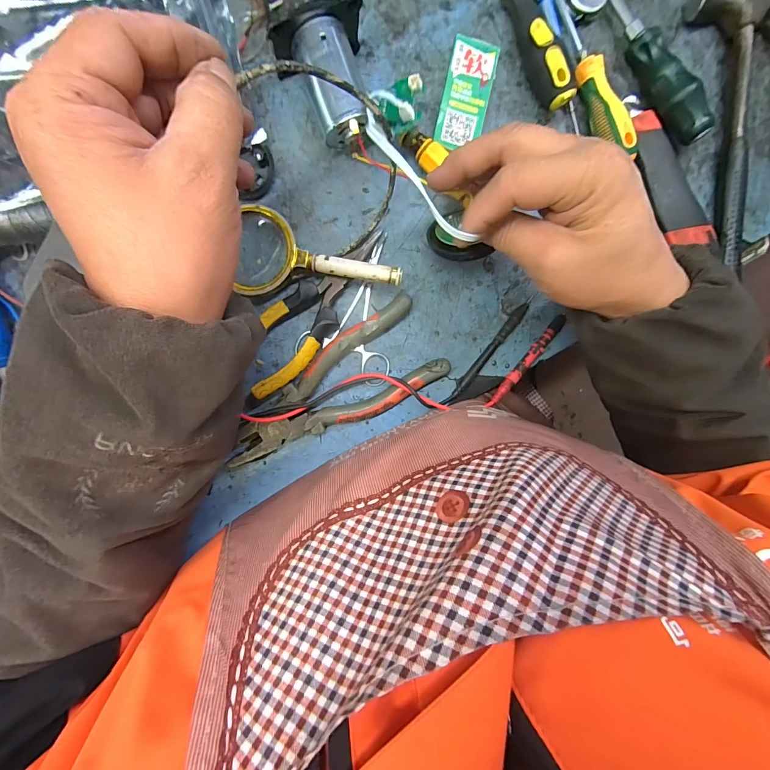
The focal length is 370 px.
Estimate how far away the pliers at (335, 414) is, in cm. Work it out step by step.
Opposite edges: (228, 466), (410, 297)
Real span across the view ≈ 20.4 cm
Span in the image = √((410 − 228)² + (466 − 297)²) = 248 px
Distance = focal length × real span ÷ span in the image = 370 × 20.4 ÷ 248 = 30.4 cm
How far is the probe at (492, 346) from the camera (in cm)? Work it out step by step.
Opposite edges: (528, 302), (448, 403)
Real span across the view ≈ 11.2 cm
Span in the image = √((528 − 448)² + (403 − 302)²) = 129 px
Distance = focal length × real span ÷ span in the image = 370 × 11.2 ÷ 129 = 32.1 cm
